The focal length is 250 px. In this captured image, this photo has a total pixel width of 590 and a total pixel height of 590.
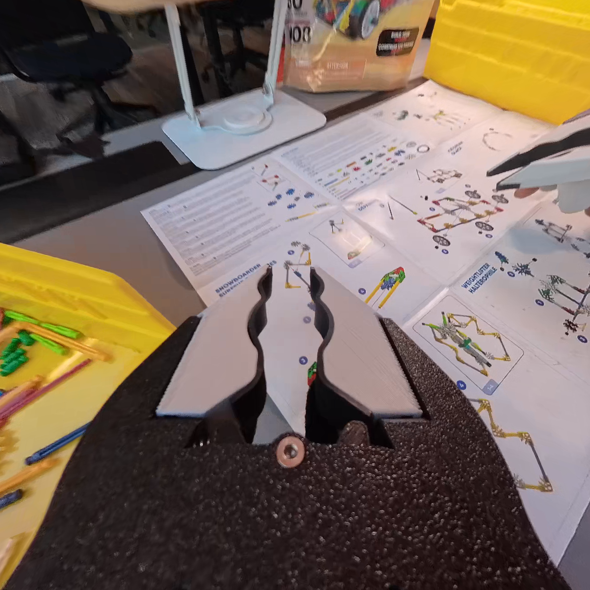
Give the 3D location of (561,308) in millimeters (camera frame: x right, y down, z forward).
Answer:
(236, 12, 220)

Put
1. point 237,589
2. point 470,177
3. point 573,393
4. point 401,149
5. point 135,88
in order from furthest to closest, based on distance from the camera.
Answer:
point 135,88
point 401,149
point 470,177
point 573,393
point 237,589

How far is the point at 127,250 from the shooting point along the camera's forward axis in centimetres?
26.1

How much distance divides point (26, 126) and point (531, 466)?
3074 mm

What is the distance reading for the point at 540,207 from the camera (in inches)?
11.33

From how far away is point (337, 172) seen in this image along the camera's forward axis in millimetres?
330

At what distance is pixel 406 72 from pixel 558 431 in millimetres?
563

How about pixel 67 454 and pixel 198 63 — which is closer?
pixel 67 454

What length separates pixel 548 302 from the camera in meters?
0.223

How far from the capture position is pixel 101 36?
1.404m

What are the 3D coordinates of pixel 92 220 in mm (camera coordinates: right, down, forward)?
(-235, -87, 287)

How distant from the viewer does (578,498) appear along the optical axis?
15.1 centimetres

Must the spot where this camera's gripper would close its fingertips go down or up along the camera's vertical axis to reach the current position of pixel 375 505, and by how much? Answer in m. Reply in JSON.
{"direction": "down", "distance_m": 0.052}

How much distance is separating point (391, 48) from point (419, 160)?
23.1 cm

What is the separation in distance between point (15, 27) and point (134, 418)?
7.469 ft

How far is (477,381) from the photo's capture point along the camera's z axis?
7.41 inches

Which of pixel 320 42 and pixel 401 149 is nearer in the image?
pixel 401 149

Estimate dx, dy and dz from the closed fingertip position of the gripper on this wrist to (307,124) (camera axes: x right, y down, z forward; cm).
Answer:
(2.0, -25.4, 23.8)

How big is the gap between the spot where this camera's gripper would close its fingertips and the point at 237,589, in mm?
130

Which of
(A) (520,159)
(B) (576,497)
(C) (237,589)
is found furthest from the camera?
(A) (520,159)

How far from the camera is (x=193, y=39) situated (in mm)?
2479

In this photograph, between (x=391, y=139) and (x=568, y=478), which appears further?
(x=391, y=139)

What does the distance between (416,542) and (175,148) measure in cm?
45.9

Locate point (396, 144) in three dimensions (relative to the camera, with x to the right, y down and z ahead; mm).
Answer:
(148, -220, 361)

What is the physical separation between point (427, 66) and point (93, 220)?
623 mm

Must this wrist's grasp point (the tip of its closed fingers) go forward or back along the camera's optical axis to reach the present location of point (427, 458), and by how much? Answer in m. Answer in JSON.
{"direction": "back", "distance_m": 0.098}

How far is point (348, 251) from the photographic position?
0.258 metres
